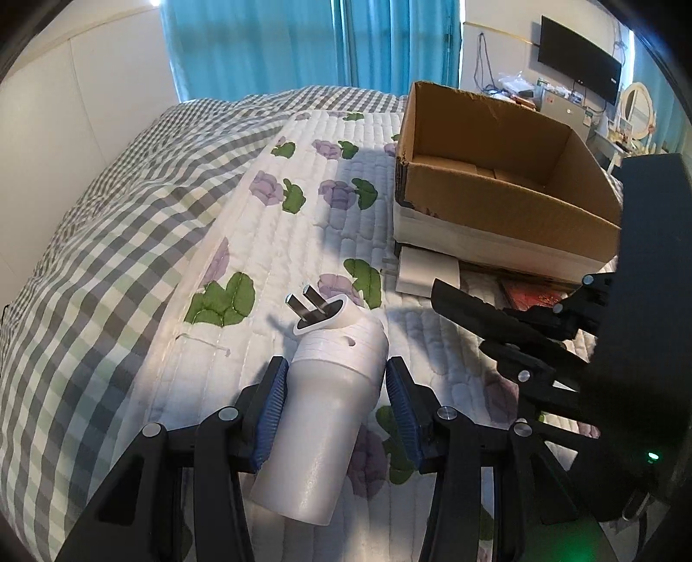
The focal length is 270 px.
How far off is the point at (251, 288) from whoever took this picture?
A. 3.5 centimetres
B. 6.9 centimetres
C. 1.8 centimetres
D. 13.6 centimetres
D. 13.6 centimetres
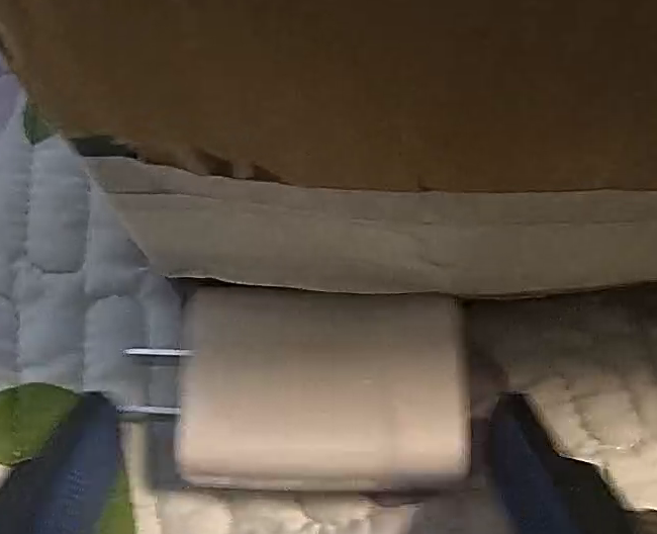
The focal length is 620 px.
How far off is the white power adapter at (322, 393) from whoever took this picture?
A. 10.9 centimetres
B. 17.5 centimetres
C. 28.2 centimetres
A. 10.9 centimetres
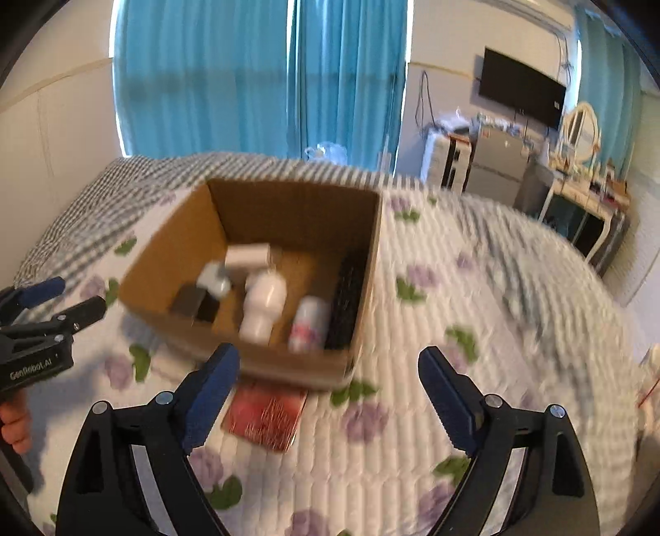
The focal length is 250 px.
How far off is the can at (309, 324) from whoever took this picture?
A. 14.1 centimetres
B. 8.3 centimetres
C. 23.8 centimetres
C. 23.8 centimetres
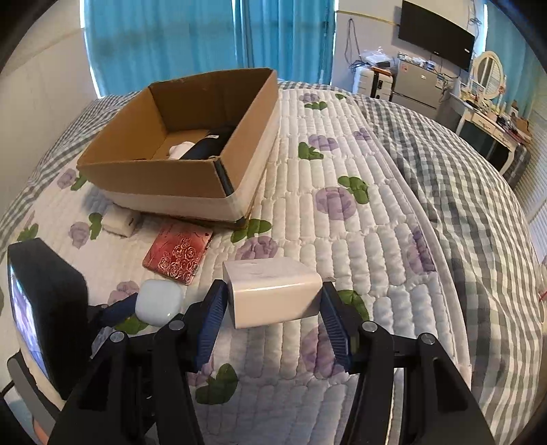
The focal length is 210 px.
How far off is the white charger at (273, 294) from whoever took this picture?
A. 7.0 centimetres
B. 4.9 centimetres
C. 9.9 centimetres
C. 9.9 centimetres
